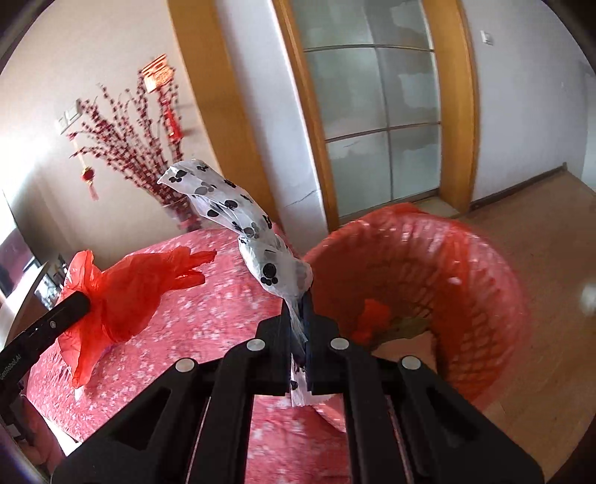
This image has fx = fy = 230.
Q: The paw-print bag is less than 0.08 m from camera, true?
A: No
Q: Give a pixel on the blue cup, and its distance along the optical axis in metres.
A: The camera can't see the blue cup from here.
